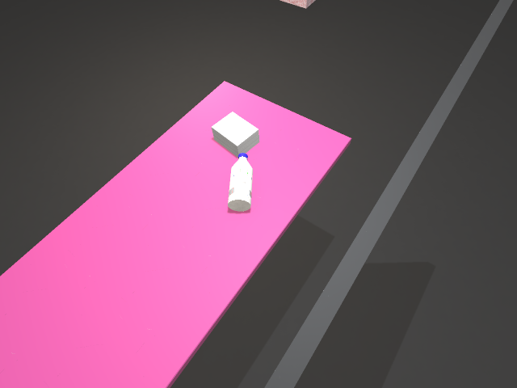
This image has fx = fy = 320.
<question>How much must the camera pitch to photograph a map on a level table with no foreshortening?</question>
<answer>33°</answer>
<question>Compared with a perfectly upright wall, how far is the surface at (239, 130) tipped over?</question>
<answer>90°</answer>
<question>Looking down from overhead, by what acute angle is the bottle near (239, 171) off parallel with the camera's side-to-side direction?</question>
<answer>88°</answer>
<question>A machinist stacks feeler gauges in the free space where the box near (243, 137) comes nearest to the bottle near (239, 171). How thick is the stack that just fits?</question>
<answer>16 millimeters</answer>
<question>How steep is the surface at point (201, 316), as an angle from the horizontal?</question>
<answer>0°</answer>
